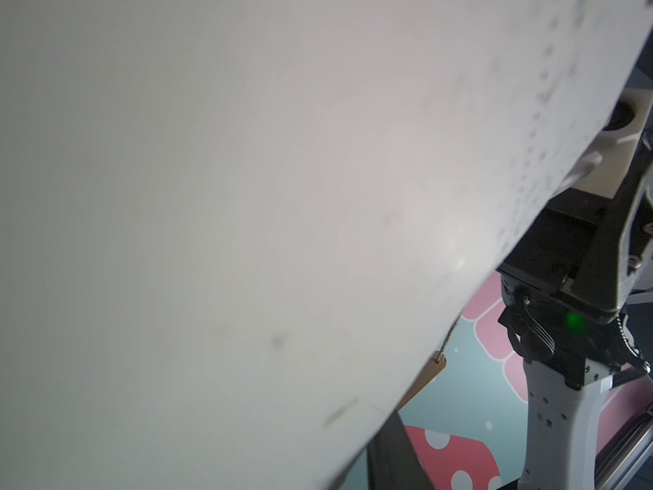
Kindly provide the distance between point <303, 449> and point <540, 367>. Report lengths in cm. Reply in plain English. Around 31.6 cm.
Out of point <391, 433> and point <651, 416>, which is closer in? Reply in plain English. That would be point <391, 433>.
what depth is point <545, 421> at
Report lengths in cm. Reply in plain English. Maybe 27.7 cm.
Say the depth of point <303, 449>. Report lengths in cm. Reply in plain English. Around 6.3 cm.
Which sits in front relative to the camera, point <540, 367> or point <478, 428>? Reply in plain English. Point <540, 367> is nearer.
Checking: how far is point <428, 419> from my camera right now in cm? Reply in plain English. Depth: 61.9 cm.
